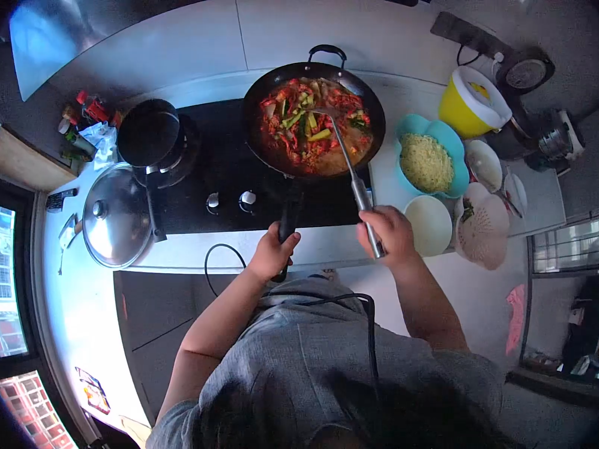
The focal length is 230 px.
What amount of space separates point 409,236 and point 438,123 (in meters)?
0.511

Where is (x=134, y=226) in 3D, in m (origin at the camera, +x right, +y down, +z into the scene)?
(-0.467, 0.010, 0.535)

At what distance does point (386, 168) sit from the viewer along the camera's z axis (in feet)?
1.796

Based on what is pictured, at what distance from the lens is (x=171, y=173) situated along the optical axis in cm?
54.3

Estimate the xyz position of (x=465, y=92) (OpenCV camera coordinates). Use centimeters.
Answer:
(46.6, -36.7, 44.5)

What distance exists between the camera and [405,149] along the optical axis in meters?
0.594

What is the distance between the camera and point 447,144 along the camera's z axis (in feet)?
1.870

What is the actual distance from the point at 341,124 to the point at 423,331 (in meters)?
0.478

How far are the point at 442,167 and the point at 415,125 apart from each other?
0.502 ft

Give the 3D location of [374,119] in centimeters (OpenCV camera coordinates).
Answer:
(17.9, -24.9, 49.0)

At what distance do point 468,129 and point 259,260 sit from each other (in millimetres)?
691

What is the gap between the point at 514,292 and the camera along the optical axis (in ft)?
4.105

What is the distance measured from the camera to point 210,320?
13.64 inches

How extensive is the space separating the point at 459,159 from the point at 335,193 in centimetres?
42.5

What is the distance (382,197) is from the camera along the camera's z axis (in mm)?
556

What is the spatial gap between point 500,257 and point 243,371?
735mm

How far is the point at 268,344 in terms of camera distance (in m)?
0.235

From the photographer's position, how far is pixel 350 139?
490 millimetres
